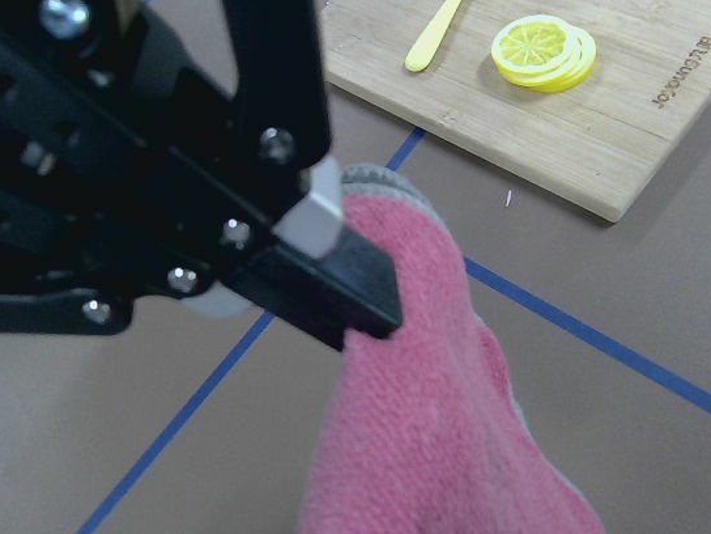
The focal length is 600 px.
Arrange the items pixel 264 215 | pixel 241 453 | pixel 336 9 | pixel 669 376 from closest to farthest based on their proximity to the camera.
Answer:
pixel 264 215 → pixel 669 376 → pixel 241 453 → pixel 336 9

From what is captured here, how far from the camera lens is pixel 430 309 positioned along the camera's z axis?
15.5 centimetres

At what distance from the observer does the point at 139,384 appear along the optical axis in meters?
0.45

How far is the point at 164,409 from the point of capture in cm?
43.7

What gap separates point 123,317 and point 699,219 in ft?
1.27

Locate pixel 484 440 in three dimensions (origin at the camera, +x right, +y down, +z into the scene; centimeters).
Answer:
(3.4, 4.5, 15.9)

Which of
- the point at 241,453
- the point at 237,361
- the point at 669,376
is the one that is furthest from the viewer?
the point at 237,361

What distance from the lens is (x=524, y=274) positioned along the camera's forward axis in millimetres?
411

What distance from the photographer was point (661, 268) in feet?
1.27

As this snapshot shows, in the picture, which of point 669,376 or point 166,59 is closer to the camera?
point 166,59

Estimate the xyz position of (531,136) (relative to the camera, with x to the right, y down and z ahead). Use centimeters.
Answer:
(12.6, -9.4, 44.1)

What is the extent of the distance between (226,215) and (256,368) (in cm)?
33.4

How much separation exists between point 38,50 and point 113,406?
0.41m

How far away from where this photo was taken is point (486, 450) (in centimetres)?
15.9

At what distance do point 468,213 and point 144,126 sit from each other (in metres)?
0.36

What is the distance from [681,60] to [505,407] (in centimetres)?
36.3

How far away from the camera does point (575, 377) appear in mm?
373

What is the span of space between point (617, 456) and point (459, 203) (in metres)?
0.20

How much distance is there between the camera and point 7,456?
1.491 ft

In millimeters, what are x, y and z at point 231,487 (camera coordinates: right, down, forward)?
(-82, 146, 398)

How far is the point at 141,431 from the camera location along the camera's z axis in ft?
1.42

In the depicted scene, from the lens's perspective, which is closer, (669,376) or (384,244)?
(384,244)

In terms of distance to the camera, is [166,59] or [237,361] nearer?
[166,59]
